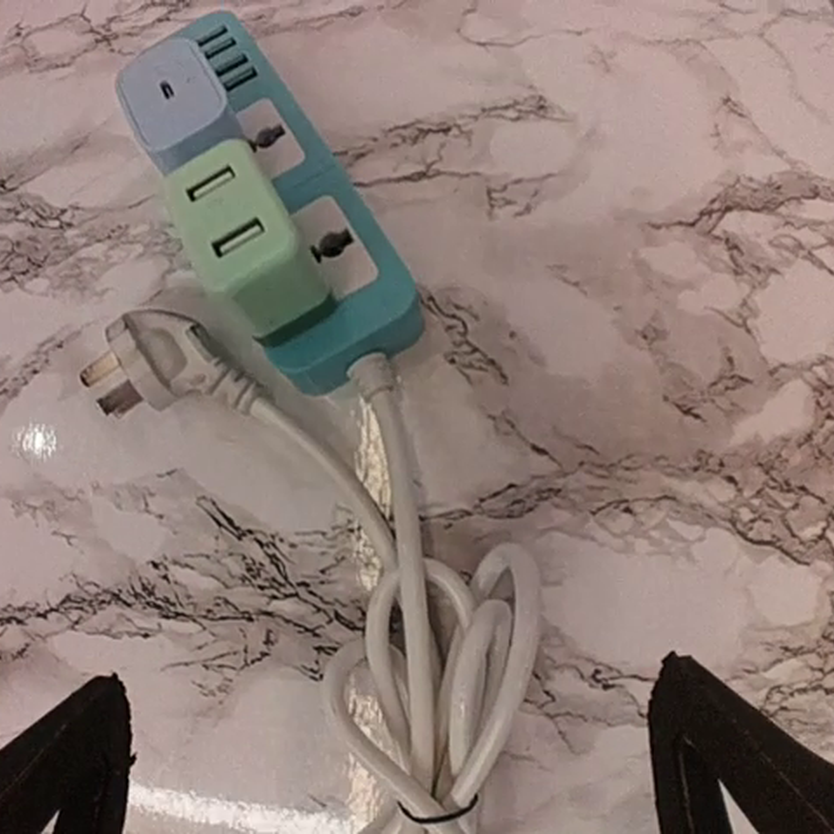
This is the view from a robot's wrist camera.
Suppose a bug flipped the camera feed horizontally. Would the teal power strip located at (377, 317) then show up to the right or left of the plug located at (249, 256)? left
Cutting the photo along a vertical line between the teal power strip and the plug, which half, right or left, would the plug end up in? left
